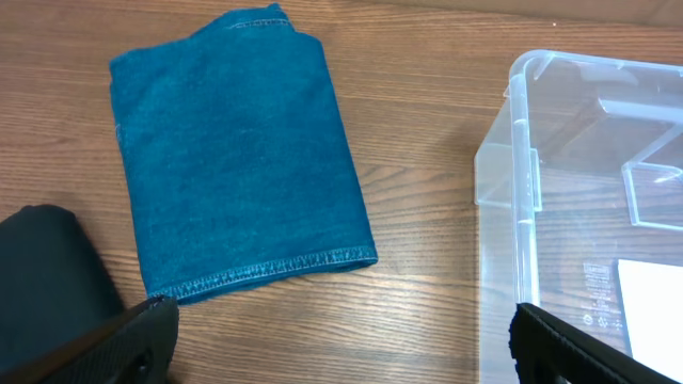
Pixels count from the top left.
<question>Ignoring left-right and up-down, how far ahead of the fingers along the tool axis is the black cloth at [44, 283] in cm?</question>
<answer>16.9cm</answer>
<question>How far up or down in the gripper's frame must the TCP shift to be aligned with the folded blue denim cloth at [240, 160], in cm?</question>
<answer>down 4.6cm</answer>
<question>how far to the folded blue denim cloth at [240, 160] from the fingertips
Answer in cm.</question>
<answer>26.6cm</answer>
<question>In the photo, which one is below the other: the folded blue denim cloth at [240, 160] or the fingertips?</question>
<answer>the fingertips</answer>
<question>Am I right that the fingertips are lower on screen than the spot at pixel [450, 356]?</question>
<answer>no</answer>
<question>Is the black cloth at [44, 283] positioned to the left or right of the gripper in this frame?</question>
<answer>left</answer>
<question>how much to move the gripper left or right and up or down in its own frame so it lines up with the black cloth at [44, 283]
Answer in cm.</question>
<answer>left 26.7cm; down 13.5cm</answer>
